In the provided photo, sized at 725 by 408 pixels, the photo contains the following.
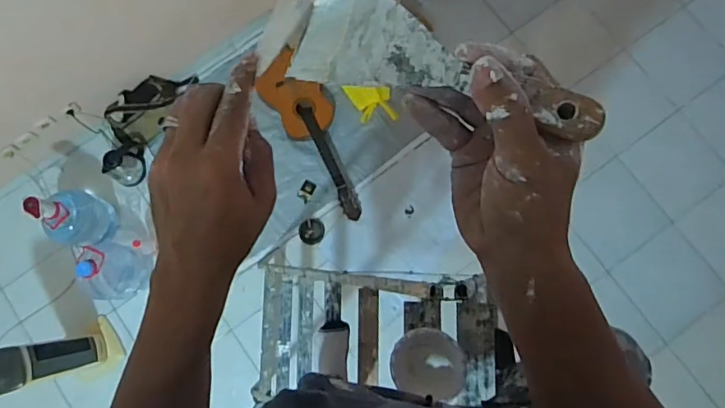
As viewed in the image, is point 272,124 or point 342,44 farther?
point 272,124

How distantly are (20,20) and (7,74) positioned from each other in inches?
9.16

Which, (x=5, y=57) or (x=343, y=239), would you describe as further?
(x=343, y=239)

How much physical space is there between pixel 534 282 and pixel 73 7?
7.690 ft

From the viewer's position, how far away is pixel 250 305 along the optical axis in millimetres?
2390

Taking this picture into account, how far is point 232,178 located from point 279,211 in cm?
215.4

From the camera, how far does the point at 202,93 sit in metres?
0.330

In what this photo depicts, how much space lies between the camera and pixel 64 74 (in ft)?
7.076

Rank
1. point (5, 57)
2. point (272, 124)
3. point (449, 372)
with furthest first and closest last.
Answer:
point (272, 124)
point (5, 57)
point (449, 372)

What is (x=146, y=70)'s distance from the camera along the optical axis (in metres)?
2.376

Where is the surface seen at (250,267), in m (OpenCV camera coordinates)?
(-0.542, 0.307, 2.439)

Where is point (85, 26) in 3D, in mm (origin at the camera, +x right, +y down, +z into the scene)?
(-1194, -765, 2124)

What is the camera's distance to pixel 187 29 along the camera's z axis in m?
2.381

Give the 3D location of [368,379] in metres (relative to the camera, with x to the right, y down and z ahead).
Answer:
(0.012, 0.411, 1.213)

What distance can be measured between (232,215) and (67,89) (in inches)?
89.57

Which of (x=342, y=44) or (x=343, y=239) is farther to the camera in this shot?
(x=343, y=239)

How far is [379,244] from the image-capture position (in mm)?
2520

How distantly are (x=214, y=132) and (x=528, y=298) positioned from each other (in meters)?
0.225

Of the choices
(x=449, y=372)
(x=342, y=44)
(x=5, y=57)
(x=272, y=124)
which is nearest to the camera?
(x=342, y=44)

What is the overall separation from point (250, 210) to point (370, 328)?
954mm

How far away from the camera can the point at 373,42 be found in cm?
30.3

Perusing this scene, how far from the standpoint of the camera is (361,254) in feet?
8.266

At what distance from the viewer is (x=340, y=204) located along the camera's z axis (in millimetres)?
2518
